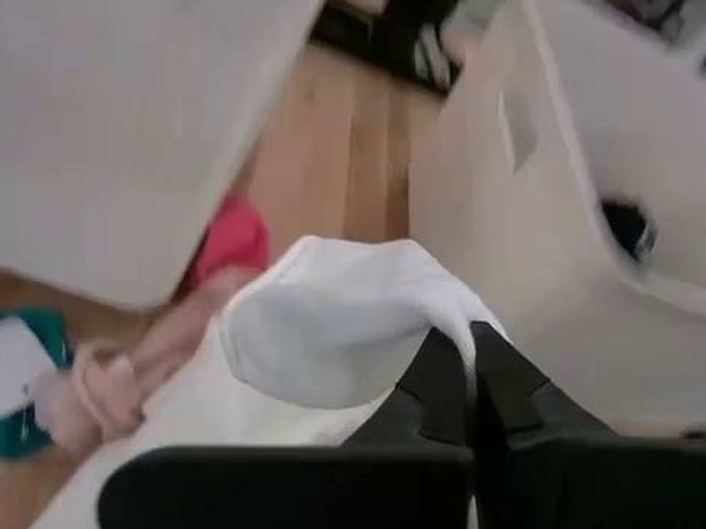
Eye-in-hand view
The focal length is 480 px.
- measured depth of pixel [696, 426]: 0.435 metres
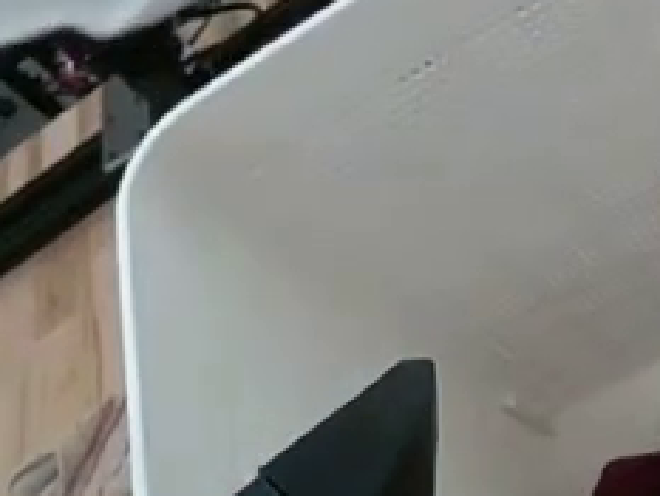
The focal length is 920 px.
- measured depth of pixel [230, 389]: 0.225 metres
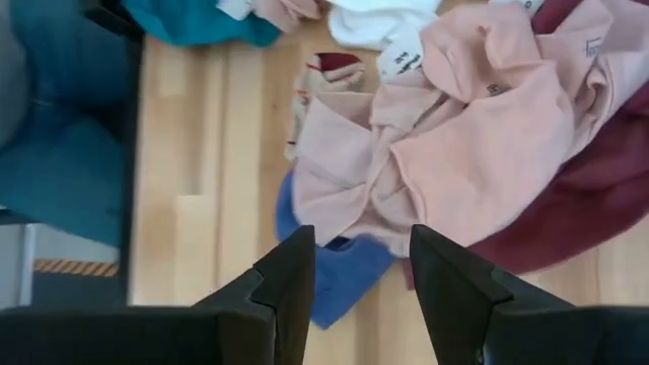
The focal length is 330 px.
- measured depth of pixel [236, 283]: 0.068 metres
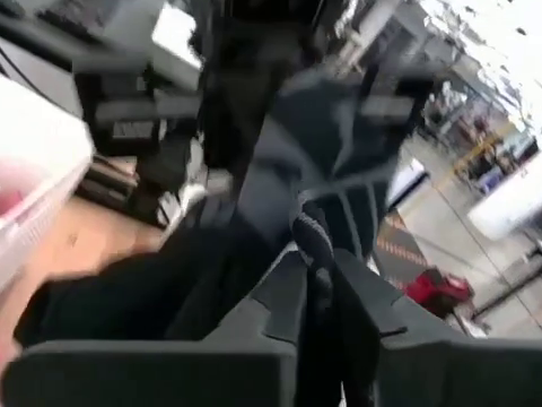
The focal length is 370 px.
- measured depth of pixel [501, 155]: 4.478 metres
